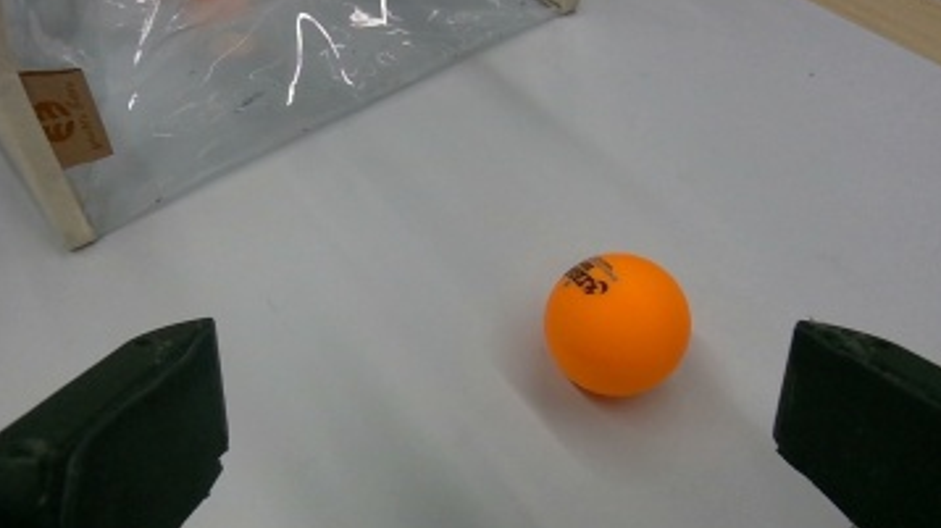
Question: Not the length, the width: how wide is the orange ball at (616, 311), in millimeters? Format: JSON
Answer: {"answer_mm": 37}

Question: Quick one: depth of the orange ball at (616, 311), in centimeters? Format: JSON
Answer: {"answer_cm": 14.4}

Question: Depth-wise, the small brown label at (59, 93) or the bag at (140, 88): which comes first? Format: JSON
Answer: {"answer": "small brown label"}

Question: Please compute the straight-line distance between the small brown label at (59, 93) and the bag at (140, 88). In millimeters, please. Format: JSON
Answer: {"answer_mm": 80}

